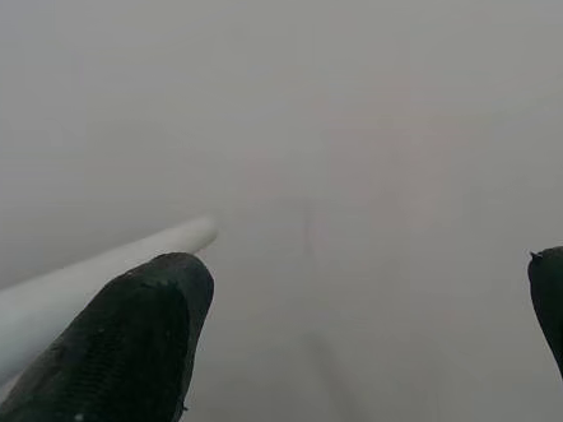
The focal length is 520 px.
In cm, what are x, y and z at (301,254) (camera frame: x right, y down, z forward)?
(2.5, 5.3, 63.4)

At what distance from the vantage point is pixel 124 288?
0.268ft

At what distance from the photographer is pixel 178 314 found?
86mm

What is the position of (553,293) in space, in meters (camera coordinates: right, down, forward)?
(0.048, 0.015, 0.088)

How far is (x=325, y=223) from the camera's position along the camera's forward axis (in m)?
0.619

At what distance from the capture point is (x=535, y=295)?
3.84 inches

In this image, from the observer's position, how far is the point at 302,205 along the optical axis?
623 mm

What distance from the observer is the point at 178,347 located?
0.281 feet

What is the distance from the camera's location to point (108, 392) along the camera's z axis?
0.216ft

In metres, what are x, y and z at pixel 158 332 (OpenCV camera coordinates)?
(-0.018, 0.018, 0.079)

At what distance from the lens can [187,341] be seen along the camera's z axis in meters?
0.090

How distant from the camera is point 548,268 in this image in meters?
0.091
